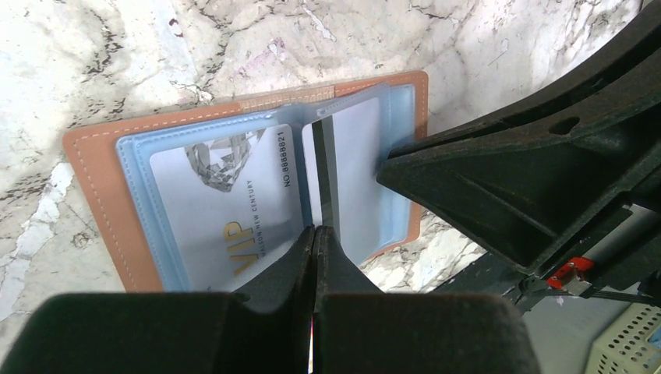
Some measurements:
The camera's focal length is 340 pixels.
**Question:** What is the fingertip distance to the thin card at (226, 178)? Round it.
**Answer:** I estimate 5 cm.

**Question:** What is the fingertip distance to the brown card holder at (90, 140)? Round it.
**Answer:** I estimate 9 cm.

